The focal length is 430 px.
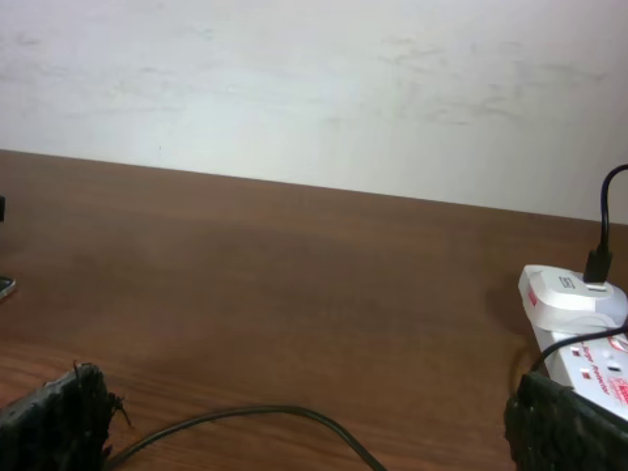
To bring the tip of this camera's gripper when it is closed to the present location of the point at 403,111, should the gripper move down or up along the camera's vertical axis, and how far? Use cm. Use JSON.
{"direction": "up", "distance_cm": 20.2}

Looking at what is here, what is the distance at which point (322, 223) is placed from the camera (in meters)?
0.55

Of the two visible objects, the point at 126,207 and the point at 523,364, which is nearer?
the point at 523,364

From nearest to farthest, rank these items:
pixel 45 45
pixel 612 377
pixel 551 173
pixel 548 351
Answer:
pixel 612 377 → pixel 548 351 → pixel 551 173 → pixel 45 45

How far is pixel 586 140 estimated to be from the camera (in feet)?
1.80

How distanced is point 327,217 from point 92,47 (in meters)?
0.42

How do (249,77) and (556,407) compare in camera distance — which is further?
(249,77)

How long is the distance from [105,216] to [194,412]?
332 millimetres

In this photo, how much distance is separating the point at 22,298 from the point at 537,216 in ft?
2.04

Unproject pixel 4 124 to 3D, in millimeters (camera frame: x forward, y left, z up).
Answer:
(692, 510, 182)

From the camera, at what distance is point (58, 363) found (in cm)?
31.9

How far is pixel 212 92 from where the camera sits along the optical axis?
0.61 m

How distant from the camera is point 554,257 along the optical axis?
0.50 meters

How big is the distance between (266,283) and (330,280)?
2.56 inches

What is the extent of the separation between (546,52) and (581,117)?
96 mm

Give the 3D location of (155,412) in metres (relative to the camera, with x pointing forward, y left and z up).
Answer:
(0.286, 0.108, -0.120)

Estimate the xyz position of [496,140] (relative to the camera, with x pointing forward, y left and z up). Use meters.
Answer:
(0.569, -0.246, 0.128)

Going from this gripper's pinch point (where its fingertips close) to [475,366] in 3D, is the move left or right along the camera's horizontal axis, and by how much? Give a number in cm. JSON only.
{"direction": "right", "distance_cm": 13.0}

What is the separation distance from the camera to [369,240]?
1.675 feet

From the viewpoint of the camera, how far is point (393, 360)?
0.34 metres

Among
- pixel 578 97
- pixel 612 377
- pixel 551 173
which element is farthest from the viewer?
pixel 551 173

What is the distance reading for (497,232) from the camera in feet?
1.80

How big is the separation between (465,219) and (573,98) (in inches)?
7.81

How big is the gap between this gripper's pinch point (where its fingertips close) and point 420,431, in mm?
225

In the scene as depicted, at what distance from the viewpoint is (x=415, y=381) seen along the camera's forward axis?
0.32 m

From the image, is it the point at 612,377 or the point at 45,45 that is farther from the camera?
the point at 45,45

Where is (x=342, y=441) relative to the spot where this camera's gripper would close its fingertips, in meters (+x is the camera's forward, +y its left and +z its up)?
(0.180, -0.018, -0.099)
